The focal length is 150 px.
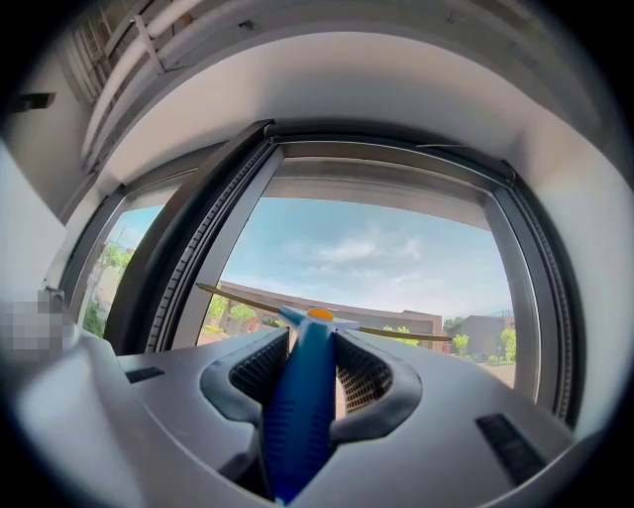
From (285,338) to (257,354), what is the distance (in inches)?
1.33

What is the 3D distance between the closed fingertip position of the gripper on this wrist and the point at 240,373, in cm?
6.1

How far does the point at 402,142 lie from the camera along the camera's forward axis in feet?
0.97

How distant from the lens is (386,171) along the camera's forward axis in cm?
42.2

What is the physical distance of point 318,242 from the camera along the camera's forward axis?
1.379 feet

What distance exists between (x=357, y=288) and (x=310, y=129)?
1.438 feet

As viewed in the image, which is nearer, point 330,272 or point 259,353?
point 259,353

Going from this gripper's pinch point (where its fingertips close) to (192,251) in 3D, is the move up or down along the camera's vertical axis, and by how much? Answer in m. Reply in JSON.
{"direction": "up", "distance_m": 0.061}

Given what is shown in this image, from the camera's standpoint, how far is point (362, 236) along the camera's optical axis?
1.327 ft

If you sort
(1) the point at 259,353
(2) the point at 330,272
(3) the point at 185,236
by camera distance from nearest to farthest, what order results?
(1) the point at 259,353 → (3) the point at 185,236 → (2) the point at 330,272

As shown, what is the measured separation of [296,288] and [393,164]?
47.8 cm

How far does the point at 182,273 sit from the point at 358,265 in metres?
0.40

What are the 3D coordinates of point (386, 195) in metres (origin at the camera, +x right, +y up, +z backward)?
(0.240, 0.190, -0.431)

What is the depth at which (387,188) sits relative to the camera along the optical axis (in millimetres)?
437

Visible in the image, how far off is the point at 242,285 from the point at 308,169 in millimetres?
432

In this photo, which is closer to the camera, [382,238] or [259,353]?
[259,353]

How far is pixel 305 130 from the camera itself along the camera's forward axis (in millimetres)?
339

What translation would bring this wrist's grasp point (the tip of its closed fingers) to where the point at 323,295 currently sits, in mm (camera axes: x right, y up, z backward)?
(35, -46, -256)

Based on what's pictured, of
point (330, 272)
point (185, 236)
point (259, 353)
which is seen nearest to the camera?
point (259, 353)

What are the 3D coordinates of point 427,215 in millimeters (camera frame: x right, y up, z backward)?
(355, 121, -385)

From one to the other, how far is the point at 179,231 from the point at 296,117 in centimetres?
48.3

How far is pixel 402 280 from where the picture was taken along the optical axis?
33.6 centimetres

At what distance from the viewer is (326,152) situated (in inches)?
16.26

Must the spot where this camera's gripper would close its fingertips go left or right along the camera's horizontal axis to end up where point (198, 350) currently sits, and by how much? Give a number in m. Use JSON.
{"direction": "left", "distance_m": 0.044}

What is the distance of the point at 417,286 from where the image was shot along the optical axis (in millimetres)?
321

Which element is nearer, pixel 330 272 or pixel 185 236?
pixel 185 236

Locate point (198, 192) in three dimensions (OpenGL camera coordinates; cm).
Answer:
(-23.9, 13.1, -25.7)
